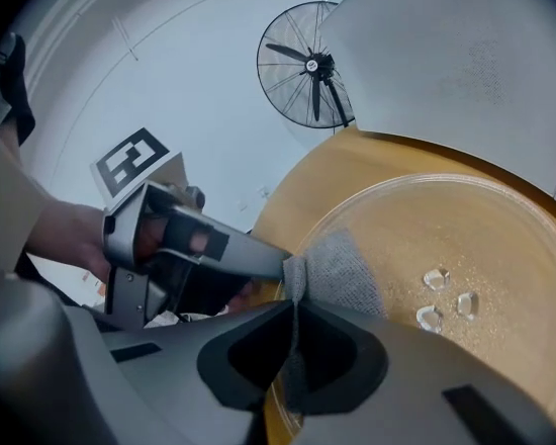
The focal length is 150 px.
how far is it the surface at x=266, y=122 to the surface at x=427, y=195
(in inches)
Approx. 49.1 in
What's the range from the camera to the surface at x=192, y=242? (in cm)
Approx. 10.4 cm
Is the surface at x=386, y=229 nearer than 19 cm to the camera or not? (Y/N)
Y
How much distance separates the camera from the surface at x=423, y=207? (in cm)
Approx. 10.7 cm
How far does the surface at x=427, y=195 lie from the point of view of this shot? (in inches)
Approx. 4.4 in
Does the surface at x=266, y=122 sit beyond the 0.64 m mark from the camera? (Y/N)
Y
